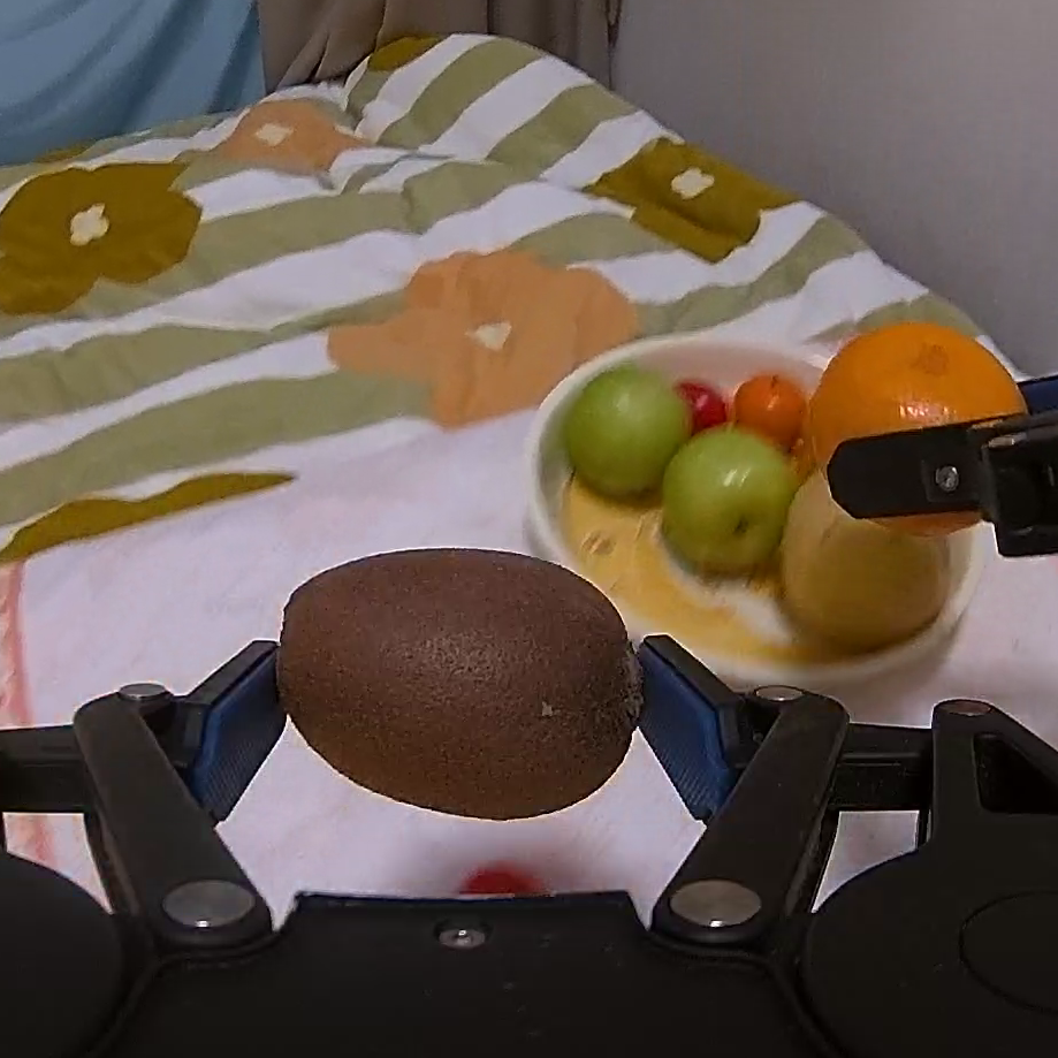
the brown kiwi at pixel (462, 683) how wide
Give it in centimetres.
6
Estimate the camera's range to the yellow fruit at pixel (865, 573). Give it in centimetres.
27
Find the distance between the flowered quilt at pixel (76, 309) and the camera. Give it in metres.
0.79
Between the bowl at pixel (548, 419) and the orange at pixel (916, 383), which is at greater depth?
bowl
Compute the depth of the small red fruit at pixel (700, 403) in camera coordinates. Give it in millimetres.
376
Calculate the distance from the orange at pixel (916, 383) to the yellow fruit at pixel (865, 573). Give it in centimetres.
11
